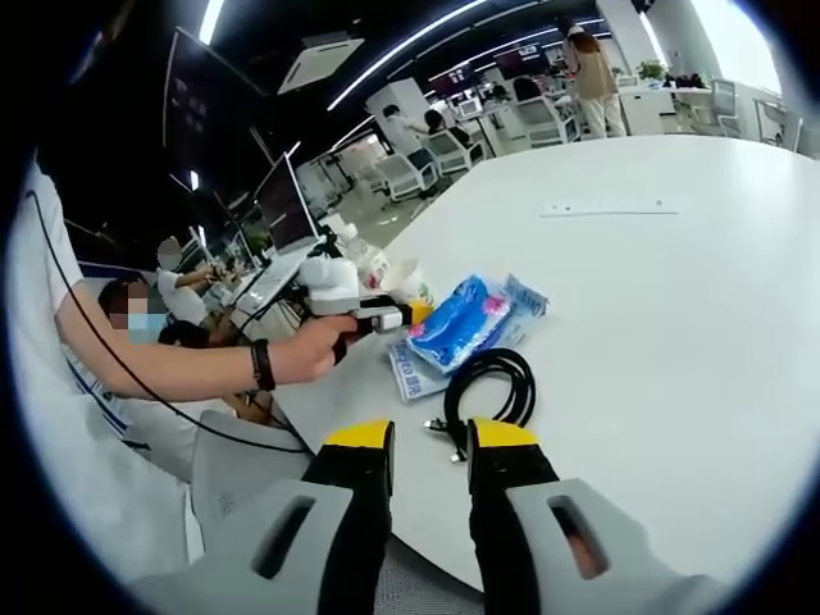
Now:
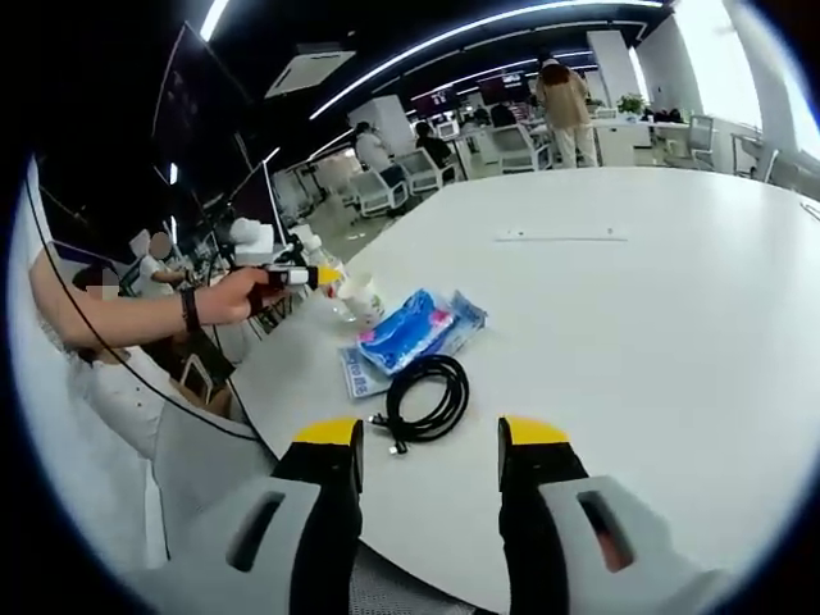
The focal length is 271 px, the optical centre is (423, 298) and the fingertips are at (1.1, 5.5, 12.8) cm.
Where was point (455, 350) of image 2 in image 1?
[516, 342]
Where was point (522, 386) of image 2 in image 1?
[590, 379]
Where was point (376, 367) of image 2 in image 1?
[429, 364]
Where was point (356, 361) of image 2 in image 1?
[407, 359]
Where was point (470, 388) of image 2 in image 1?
[536, 384]
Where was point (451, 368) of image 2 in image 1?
[514, 363]
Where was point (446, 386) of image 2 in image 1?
[511, 384]
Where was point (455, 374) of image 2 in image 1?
[520, 371]
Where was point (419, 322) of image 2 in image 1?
[473, 312]
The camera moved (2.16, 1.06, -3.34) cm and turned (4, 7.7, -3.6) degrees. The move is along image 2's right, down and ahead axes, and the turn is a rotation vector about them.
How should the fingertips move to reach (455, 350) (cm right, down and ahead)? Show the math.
Match in image 1: (516, 342)
Lens distortion: too large to triangulate
Depth by eye: about 33.7 cm
Right of the camera: about 4.1 cm
Down from the camera: about 6.6 cm
Offset = (right, down, depth) - fingertips = (4.1, 6.6, 33.7) - (1.1, 5.5, 12.8) = (3.0, 1.1, 20.9) cm
Between the fingers? no
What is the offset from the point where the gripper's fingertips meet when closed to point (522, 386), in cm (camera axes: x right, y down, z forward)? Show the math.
Match in image 1: (590, 379)
Lens distortion: too large to triangulate
Depth by eye: about 26.7 cm
Right of the camera: about 10.6 cm
Down from the camera: about 9.5 cm
Offset = (right, down, depth) - fingertips = (10.6, 9.5, 26.7) - (1.1, 5.5, 12.8) = (9.5, 4.0, 13.9) cm
Between the fingers? no
